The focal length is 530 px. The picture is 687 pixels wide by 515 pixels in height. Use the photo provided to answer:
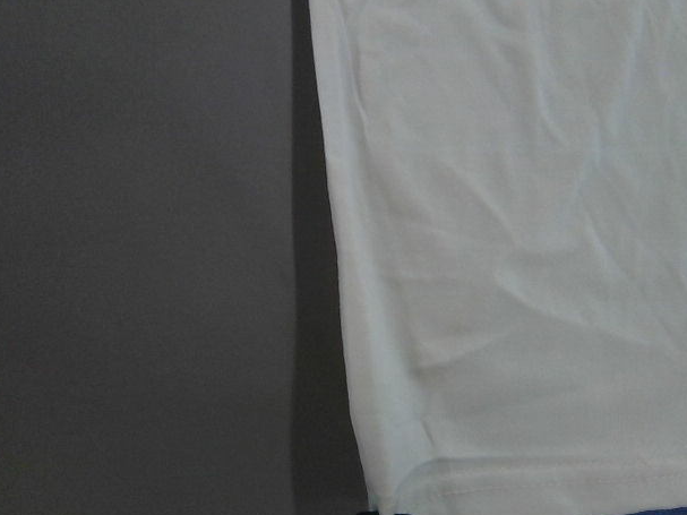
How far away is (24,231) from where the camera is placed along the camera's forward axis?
6.71 inches

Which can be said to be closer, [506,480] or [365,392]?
[365,392]

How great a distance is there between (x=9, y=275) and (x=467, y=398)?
0.530 feet

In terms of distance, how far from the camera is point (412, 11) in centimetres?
20.0

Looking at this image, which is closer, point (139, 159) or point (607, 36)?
point (139, 159)

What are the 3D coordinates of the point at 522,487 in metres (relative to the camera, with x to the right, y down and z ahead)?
(0.067, 0.086, 0.196)

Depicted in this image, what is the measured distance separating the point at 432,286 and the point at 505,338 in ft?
0.112

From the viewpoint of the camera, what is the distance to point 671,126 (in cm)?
21.8

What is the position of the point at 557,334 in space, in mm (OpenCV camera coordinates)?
(83, 30, 203)

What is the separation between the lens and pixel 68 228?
0.173m

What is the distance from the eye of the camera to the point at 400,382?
0.185 m

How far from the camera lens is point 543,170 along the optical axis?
20.6cm

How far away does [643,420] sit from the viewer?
0.683ft

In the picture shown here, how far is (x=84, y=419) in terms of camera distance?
170 millimetres

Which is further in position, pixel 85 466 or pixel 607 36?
pixel 607 36

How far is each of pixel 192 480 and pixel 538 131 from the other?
180 millimetres

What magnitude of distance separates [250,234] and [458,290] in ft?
0.260

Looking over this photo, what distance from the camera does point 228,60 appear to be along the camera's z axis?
185 millimetres

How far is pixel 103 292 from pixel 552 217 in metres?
0.166

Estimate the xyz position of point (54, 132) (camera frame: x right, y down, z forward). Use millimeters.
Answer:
(-95, -41, 174)

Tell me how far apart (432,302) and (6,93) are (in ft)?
0.527
